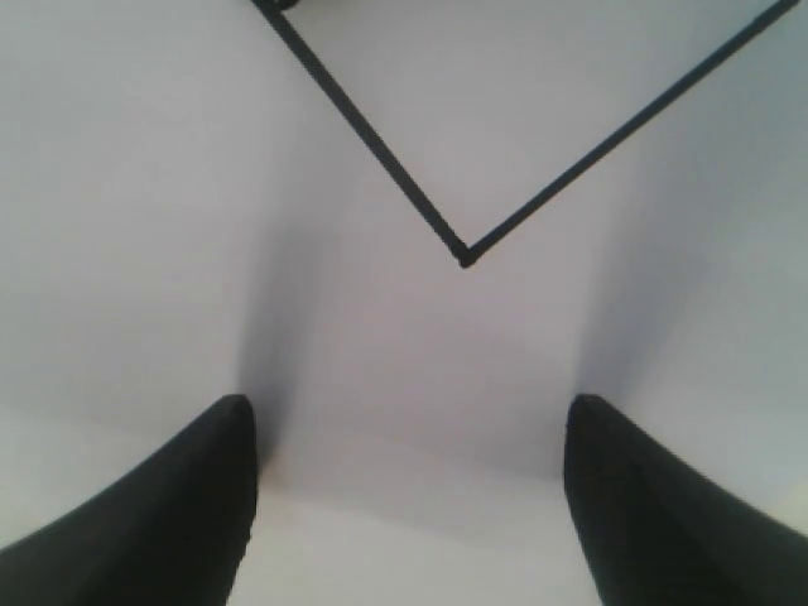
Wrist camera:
how much sideways and how much vertical for the gripper to target the drawn square located at (x=506, y=102)
Give it in cm. A rough figure will do. -> 2 centimetres right; 6 centimetres up
How far forward until the jaws are level with the drawn square located at (x=506, y=102)? Give it in cm. A rough figure will do. -> Around 3 centimetres
